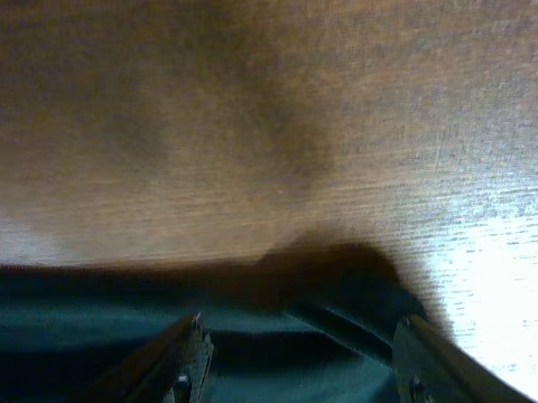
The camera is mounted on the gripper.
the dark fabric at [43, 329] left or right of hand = left
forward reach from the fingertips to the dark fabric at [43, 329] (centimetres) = 5
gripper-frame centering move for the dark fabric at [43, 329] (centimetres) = left: 12, down: 5
